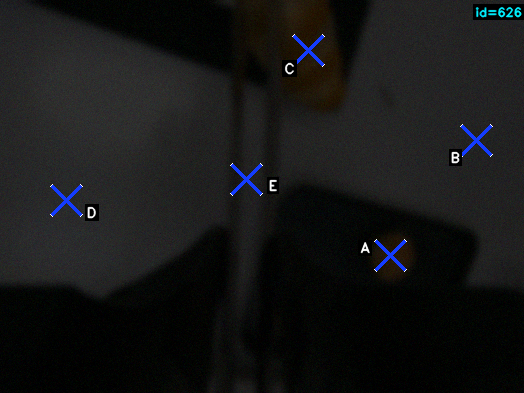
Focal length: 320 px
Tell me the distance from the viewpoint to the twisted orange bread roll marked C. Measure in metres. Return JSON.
{"value_m": 0.231}

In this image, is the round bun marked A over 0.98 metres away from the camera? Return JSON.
{"value": false}

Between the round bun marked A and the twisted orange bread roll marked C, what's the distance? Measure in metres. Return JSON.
{"value_m": 0.304}

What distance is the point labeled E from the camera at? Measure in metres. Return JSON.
{"value_m": 0.387}

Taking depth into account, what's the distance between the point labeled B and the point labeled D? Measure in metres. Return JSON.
{"value_m": 0.551}

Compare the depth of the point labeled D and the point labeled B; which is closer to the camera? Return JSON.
{"value": "point labeled D"}

